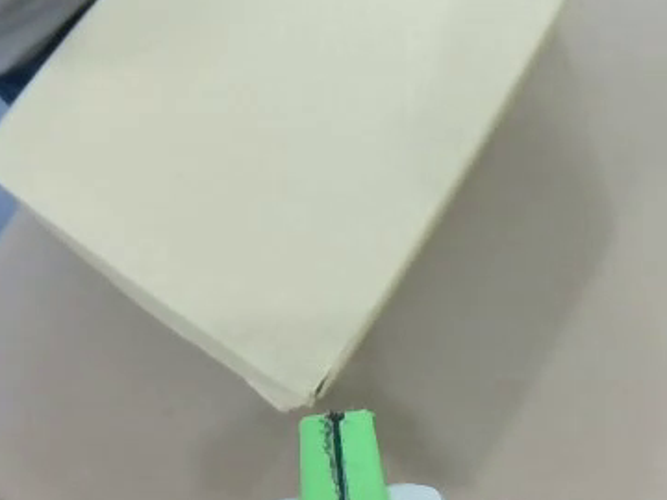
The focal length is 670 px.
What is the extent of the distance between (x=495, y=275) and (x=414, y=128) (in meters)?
0.147

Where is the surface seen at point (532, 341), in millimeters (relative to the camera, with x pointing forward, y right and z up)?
(424, 130, -60)

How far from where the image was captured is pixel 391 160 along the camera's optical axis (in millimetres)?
321

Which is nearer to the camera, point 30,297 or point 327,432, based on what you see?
point 327,432

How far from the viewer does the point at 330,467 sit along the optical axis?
127mm

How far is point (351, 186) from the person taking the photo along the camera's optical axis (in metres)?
0.317

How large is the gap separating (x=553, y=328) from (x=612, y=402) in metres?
0.066

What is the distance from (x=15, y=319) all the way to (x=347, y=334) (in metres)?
0.252

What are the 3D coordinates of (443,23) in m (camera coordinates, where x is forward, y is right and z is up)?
(0.338, 0.059, 0.119)

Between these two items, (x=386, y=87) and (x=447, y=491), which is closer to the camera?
(x=386, y=87)

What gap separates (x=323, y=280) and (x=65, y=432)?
0.733ft

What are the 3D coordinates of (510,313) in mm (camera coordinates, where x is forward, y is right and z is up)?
(427, 115, -42)

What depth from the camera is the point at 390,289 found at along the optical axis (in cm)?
30.8

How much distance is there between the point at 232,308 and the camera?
0.992 feet

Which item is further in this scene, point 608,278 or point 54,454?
point 608,278

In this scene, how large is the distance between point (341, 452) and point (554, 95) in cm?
39.6

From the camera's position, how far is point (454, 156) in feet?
1.057

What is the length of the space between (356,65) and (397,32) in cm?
3.0

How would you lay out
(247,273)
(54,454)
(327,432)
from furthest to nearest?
(54,454) > (247,273) > (327,432)

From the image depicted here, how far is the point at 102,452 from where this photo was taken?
404 mm

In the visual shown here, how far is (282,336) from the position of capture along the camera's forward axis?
30.0 centimetres

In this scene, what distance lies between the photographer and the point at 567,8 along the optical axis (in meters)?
0.476

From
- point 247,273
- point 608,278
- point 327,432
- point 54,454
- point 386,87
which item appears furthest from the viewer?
point 608,278
